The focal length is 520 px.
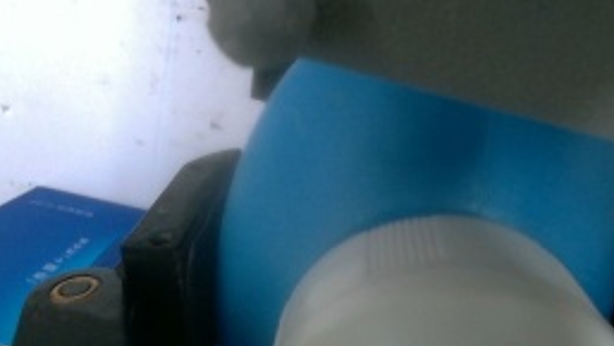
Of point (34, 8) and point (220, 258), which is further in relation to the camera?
point (34, 8)

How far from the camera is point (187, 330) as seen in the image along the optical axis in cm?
7.8

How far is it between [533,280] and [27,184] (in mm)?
420

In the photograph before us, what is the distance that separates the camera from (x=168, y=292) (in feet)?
0.249

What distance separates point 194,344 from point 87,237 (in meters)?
0.291

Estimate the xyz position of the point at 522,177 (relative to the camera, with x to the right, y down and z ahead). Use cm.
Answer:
(2.9, 0.1, 6.9)

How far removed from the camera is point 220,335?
3.37 inches

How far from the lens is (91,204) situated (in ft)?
1.272

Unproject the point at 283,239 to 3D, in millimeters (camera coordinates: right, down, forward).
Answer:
(-3, 10, 75)

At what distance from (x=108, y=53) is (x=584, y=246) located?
34.9cm

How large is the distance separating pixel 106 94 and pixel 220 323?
322 mm

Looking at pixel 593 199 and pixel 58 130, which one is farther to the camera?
pixel 58 130

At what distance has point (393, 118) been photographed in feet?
0.232

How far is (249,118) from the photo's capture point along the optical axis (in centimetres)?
36.3

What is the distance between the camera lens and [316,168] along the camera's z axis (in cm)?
7.3

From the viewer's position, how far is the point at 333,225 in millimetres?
70

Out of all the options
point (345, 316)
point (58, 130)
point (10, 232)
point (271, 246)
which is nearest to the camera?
point (345, 316)

